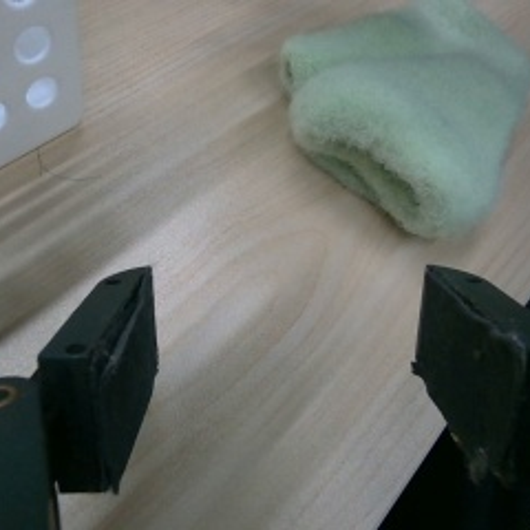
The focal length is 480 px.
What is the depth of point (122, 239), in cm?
13.6
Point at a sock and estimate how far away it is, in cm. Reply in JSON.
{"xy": [409, 104], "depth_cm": 14.5}
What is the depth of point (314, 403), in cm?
12.7
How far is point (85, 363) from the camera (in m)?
0.065
